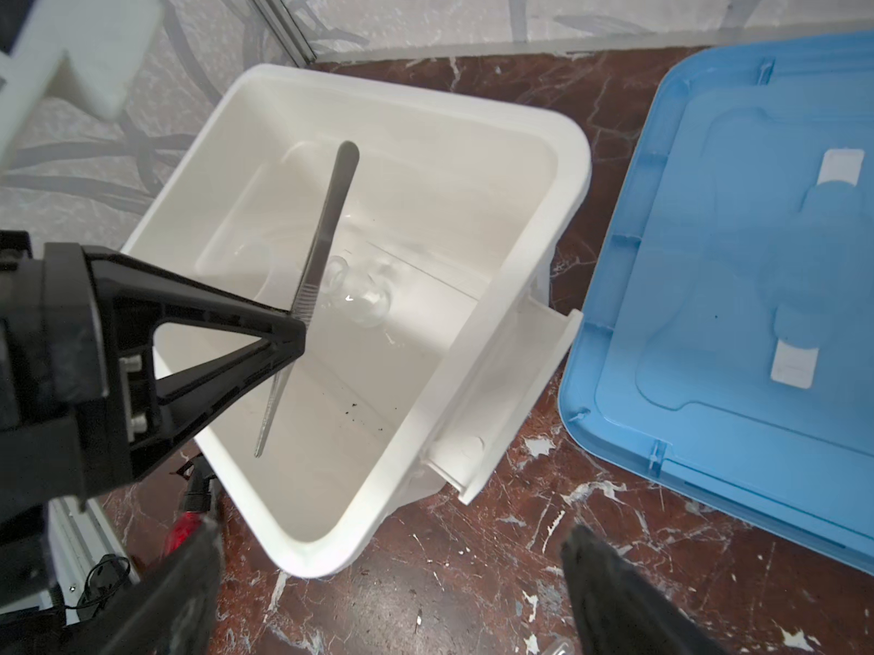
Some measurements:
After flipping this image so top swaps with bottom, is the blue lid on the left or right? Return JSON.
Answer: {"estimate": "right"}
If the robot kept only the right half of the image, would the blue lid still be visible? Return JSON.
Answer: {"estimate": "yes"}
